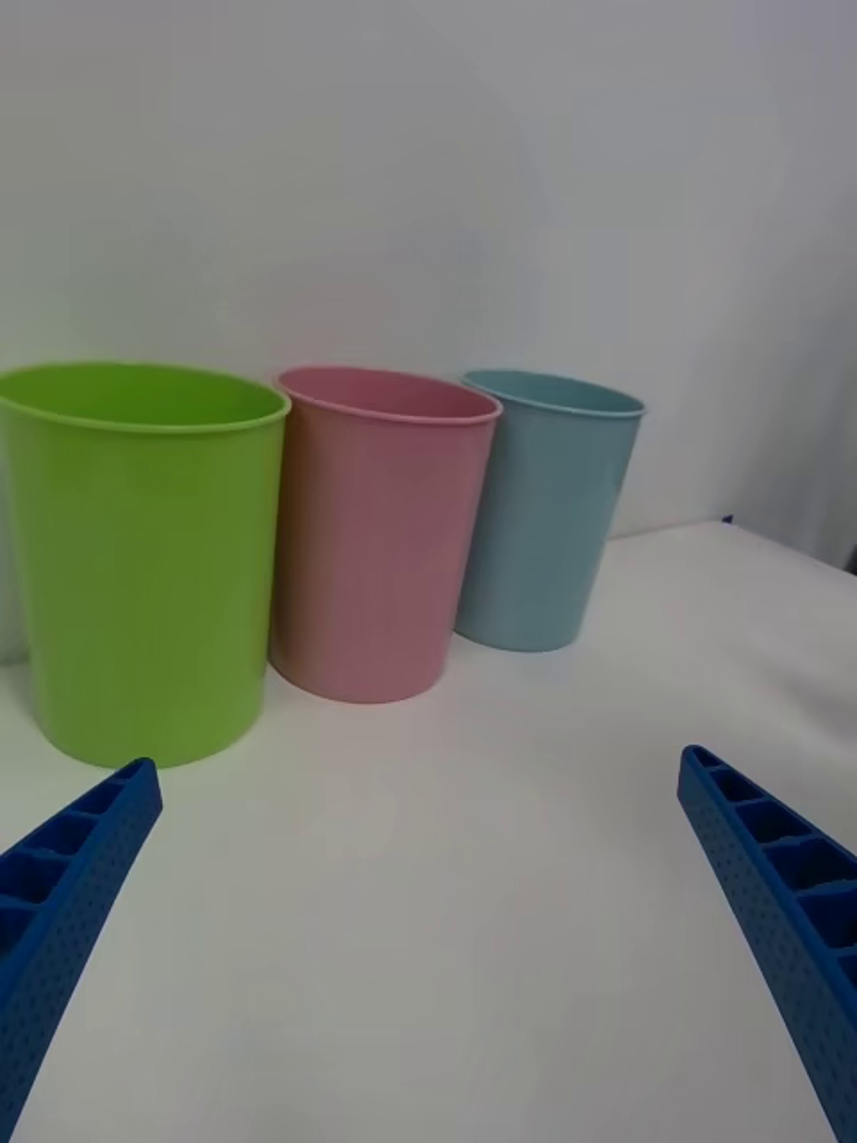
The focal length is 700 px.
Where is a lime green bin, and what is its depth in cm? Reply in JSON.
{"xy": [143, 538], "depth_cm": 38.2}
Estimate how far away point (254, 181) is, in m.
0.49
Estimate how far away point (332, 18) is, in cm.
47.4
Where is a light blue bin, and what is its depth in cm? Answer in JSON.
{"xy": [554, 474], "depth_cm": 57.1}
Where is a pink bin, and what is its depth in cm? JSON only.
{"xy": [379, 502], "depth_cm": 46.6}
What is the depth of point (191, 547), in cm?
39.4
